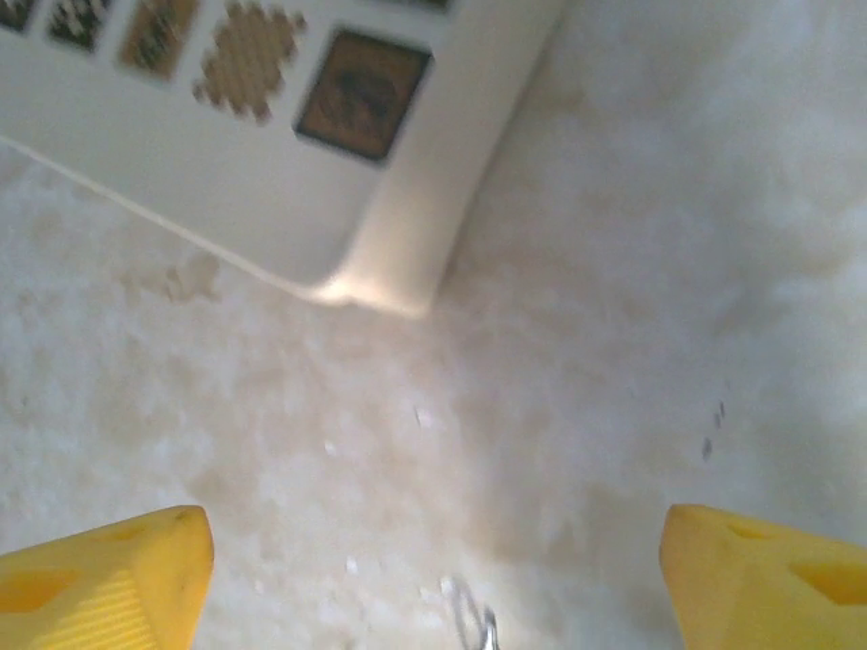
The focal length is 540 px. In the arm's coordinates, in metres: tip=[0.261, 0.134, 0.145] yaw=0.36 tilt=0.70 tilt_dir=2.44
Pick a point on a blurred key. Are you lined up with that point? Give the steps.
Blurred key: at (474, 624)
Spot straight below the gripper: (561, 460)
Error right in the picture ≈ -0.039 m
Error up in the picture ≈ -0.070 m
Picture right, in the arm's axes = (cos(yaw), sin(yaw)) = (cos(0.36), sin(0.36)) = (0.936, 0.352)
Picture up, in the arm's axes = (-sin(yaw), cos(yaw)) = (-0.352, 0.936)
Move = error right × picture right + error up × picture up = -0.039 × (0.936, 0.352) + (-0.070) × (-0.352, 0.936) = (-0.012, -0.079) m
Target = tip + move = (0.261, 0.134) + (-0.012, -0.079) = (0.249, 0.055) m
Length of the move = √((-0.012)² + (-0.079)²) = 0.080 m
Lined up (within 0.02 m)? 0.080 ≥ 0.02, so no
